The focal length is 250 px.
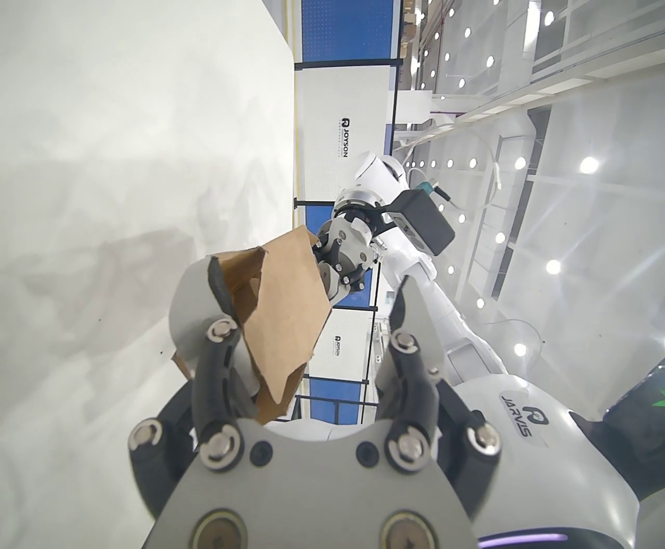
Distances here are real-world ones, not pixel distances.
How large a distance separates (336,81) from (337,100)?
176mm

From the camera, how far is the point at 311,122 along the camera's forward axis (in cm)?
274.8

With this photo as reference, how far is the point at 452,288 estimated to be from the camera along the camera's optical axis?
19.021 feet

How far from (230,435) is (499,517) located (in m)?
0.423

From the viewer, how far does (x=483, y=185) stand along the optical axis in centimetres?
488.6

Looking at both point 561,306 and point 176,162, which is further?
point 561,306

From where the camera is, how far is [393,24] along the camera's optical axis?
7.495 ft

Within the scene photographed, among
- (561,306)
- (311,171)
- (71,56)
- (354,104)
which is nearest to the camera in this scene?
(71,56)

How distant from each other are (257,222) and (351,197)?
0.706 feet

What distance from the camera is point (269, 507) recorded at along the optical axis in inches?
1.82

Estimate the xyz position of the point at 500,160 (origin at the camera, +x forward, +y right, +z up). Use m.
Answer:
(4.509, 3.441, 2.226)

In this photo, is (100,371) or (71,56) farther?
(100,371)

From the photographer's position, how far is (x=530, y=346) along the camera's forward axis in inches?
155.61

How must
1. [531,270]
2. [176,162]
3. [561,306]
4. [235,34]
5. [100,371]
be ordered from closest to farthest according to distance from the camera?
[100,371] → [176,162] → [235,34] → [561,306] → [531,270]

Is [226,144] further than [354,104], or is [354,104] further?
[354,104]

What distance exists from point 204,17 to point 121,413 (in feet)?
1.299

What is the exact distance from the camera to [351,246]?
296mm

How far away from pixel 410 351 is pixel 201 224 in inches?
10.98

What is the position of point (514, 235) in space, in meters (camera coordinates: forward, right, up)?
(4.365, 3.570, 0.792)

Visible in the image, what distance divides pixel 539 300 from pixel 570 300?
49.5 centimetres

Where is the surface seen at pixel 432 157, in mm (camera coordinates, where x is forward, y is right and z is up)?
(6396, 3010, 3175)

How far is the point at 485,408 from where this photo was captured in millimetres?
383

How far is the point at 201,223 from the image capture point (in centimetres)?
29.0
